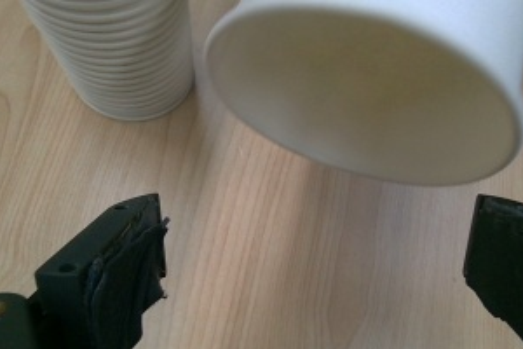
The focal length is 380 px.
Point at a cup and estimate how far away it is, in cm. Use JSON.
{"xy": [119, 42], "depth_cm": 16.3}
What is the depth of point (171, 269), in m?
0.204
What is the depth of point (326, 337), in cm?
20.7
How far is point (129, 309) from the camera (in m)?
0.081
